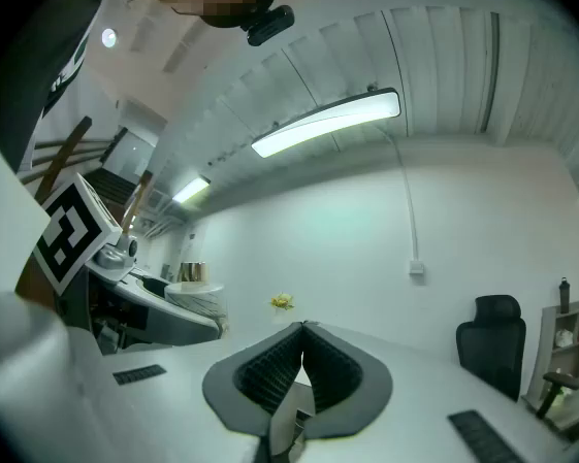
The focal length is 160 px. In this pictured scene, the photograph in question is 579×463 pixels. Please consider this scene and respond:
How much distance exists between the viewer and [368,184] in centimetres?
120.1

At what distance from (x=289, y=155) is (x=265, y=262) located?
1.239 metres

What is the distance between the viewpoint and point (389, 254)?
908 mm

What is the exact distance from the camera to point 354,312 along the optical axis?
2.931 feet

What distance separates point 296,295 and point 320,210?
76.6 cm

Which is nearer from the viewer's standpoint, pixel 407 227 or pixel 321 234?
pixel 407 227

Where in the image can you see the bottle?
(196, 287)

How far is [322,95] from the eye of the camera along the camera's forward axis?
1.011 m

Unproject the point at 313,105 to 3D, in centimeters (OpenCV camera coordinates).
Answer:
(18.1, -108.3, 111.5)

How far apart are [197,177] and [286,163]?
1.165 m

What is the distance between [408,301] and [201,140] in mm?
2506

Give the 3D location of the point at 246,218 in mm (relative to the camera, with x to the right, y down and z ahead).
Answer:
(-575, -178, 2037)

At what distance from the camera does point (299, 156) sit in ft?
5.615

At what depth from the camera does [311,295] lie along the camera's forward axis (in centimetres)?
112.3

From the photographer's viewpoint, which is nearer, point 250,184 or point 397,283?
point 397,283

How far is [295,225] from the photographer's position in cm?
149.3

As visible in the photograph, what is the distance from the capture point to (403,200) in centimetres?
97.8

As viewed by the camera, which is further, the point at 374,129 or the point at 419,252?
the point at 374,129
